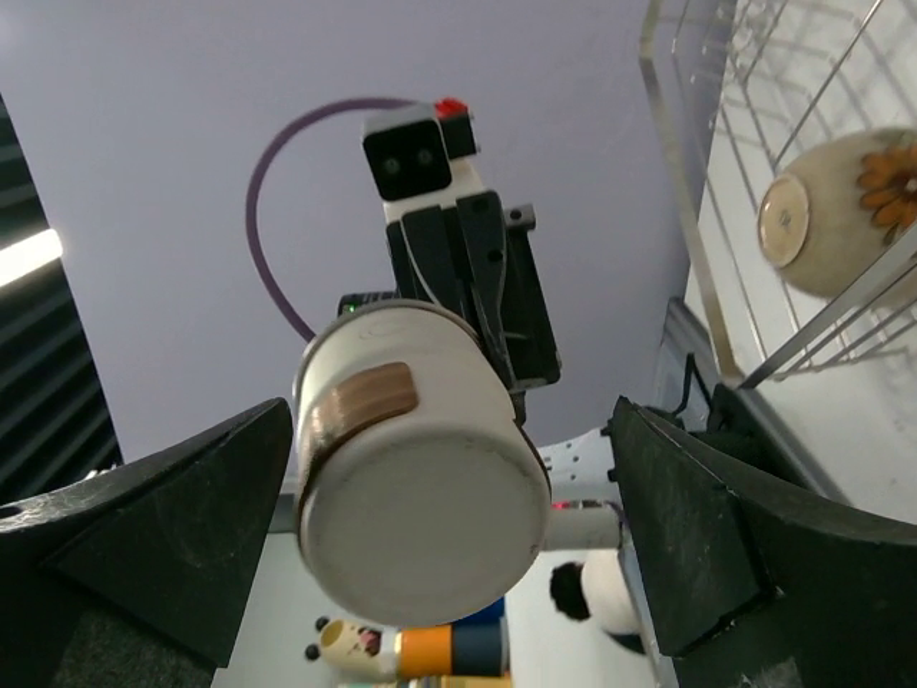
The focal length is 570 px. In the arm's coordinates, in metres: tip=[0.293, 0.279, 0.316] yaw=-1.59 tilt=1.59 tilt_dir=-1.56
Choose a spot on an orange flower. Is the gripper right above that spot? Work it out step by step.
Orange flower: pixel (890, 178)
Spot straight below the gripper: (449, 410)
Error right in the picture ≈ 0.198 m
Error up in the picture ≈ 0.066 m
Picture right, in the arm's axes = (cos(yaw), sin(yaw)) = (cos(-1.59), sin(-1.59)) = (-0.019, -1.000)
Picture up, in the arm's axes = (-sin(yaw), cos(yaw)) = (1.000, -0.019)
Move = error right × picture right + error up × picture up = 0.198 × (-0.019, -1.000) + 0.066 × (1.000, -0.019) = (0.062, -0.199) m
Target = tip + move = (0.293, 0.279) + (0.062, -0.199) = (0.355, 0.080) m
Distance to move = √(0.062² + (-0.199)²) = 0.208 m
Lined up (within 0.02 m)? 0.208 ≥ 0.02, so no
